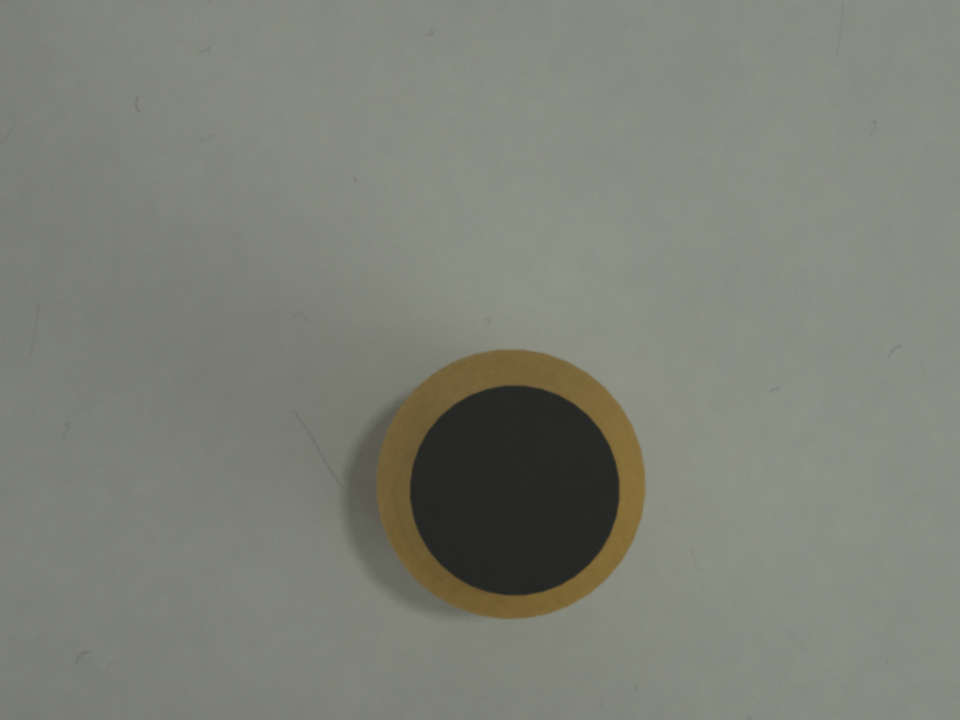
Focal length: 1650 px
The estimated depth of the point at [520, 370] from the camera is 26cm.
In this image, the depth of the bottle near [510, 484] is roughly 24cm.
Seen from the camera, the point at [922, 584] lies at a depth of 35cm.
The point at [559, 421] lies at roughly 24cm from the camera.
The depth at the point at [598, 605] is 35cm.
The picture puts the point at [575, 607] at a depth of 35cm.
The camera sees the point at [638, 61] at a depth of 36cm.
